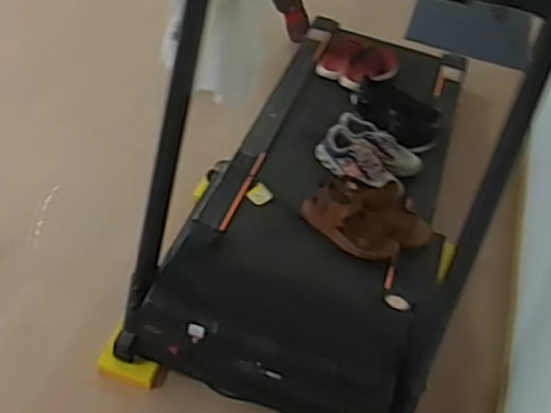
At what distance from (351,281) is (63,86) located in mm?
1402

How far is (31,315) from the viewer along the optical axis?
1767 millimetres

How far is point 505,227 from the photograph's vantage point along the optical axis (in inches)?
76.96

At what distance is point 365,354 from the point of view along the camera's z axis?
4.908ft

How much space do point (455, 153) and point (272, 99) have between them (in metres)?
0.74

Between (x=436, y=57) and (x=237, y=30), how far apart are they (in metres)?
1.31

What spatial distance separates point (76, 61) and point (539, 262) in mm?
1754

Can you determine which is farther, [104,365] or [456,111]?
[456,111]

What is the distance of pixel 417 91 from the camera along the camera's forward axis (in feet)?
8.01

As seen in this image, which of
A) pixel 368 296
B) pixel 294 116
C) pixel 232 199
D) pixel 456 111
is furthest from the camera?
pixel 456 111

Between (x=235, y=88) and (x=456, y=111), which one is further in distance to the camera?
(x=456, y=111)

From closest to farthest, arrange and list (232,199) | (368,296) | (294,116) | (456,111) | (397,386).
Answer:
(397,386), (368,296), (232,199), (294,116), (456,111)

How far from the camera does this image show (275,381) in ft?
5.19

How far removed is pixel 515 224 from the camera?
1959 millimetres

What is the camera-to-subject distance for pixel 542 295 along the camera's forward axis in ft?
5.82

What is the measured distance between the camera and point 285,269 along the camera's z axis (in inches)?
67.07

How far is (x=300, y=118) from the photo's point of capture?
2.13 m

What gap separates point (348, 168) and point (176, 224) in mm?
562

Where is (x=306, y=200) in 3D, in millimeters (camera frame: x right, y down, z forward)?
(83, -19, 1837)

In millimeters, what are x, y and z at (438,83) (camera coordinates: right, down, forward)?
(606, -455, 2479)

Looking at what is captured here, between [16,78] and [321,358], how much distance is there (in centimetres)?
167.3

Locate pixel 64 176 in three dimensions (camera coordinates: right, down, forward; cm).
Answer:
(-71.9, -10.4, 230.7)

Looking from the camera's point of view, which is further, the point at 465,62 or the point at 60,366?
the point at 465,62
